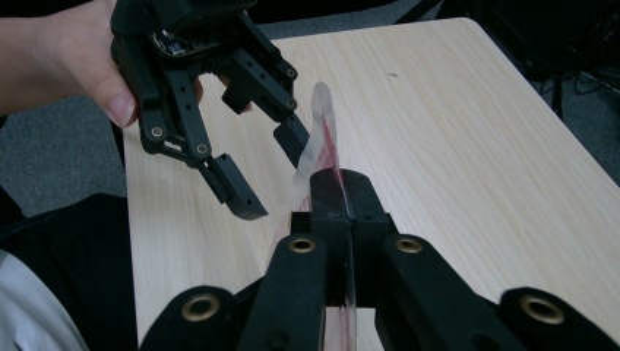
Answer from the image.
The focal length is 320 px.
### is the spot at (402, 244) nearer to camera compared to the spot at (89, 177)
Yep.

### What depth would a depth sensor at the camera report for the spot at (588, 43)? Roughly is fine.
138 centimeters.

### Calculate the distance from the spot at (380, 278) to the spot at (402, 244). Roughly is fine.
1 centimeter.

### What distance separates the spot at (380, 278) from the camera? Roughly is fine.
8 centimeters.

### The spot at (208, 47) is how far from the camera? Roughly is fine.
18 centimeters.

